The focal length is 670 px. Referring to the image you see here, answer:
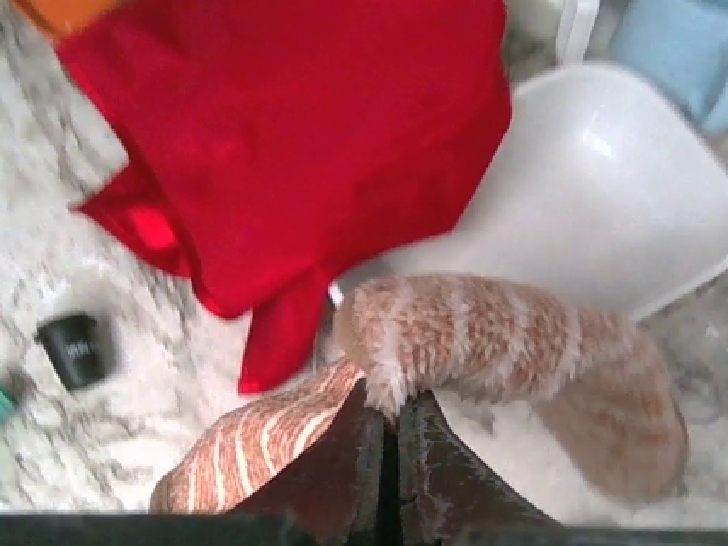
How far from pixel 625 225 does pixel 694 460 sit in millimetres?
161

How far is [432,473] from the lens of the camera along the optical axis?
0.291 ft

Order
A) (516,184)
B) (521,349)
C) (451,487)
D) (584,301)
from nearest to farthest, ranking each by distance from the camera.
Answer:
(451,487), (521,349), (584,301), (516,184)

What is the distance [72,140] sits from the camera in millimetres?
489

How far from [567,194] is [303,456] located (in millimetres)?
399

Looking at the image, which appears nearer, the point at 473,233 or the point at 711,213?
the point at 711,213

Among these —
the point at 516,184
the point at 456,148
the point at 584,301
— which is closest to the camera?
the point at 456,148

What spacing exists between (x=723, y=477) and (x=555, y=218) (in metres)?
0.20

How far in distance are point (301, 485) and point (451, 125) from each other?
0.34m

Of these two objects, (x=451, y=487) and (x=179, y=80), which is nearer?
(x=451, y=487)

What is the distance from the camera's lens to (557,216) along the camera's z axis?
45.2cm

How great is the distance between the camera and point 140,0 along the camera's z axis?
48.7 centimetres

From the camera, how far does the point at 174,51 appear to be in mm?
478

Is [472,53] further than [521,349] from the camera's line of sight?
Yes

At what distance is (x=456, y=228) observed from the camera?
45.2cm

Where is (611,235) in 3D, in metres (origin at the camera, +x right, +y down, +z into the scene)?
(0.169, -0.026, 0.449)

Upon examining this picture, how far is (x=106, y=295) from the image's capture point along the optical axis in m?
0.44

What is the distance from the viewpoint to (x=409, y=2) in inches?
16.62

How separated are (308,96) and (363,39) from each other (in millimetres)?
49

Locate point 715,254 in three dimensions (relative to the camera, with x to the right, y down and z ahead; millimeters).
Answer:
(207, -11, 382)

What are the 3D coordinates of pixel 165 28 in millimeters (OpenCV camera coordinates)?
(-137, -170, 483)

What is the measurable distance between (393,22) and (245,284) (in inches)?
7.35

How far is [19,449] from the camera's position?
0.40 meters
